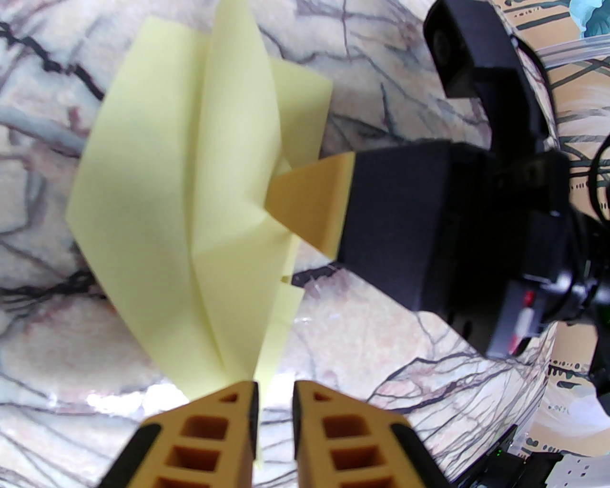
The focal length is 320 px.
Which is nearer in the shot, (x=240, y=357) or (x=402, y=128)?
(x=240, y=357)

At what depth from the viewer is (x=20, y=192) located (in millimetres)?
91

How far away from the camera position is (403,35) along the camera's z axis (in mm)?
180

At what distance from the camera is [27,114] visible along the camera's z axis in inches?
3.54

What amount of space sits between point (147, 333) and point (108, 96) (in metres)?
0.10

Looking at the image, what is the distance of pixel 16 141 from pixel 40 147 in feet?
0.04

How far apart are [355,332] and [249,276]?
6.8 cm

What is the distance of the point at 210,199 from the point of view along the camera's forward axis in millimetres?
121

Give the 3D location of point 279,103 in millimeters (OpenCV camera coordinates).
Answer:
(1, -60, 137)

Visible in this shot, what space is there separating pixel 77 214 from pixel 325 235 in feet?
0.30

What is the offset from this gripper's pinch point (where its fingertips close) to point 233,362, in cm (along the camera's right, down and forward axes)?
(-1.3, 0.9, 3.5)

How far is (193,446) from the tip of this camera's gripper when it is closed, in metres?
0.04

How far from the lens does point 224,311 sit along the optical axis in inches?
4.92

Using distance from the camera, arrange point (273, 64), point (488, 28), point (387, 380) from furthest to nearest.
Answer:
point (387, 380) > point (273, 64) > point (488, 28)

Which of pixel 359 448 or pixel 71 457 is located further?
pixel 71 457

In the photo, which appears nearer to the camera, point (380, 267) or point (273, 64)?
point (380, 267)

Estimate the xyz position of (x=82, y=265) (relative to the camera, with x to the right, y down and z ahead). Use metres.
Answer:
(-0.074, 0.012, 0.104)

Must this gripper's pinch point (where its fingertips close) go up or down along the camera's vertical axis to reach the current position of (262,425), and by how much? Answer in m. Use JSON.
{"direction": "down", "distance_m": 0.049}

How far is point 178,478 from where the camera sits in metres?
0.04

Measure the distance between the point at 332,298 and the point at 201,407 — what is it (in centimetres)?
9.5

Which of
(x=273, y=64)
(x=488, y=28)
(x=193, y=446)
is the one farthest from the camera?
(x=273, y=64)

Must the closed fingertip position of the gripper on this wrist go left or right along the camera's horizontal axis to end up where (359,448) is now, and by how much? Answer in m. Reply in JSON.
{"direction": "right", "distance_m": 0.023}

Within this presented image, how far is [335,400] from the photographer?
73 millimetres

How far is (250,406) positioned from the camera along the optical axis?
0.238 feet

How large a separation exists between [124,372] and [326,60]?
0.583ft

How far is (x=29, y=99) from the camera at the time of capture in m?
0.09

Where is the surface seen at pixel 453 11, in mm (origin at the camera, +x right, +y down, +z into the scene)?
(76, -96, 92)
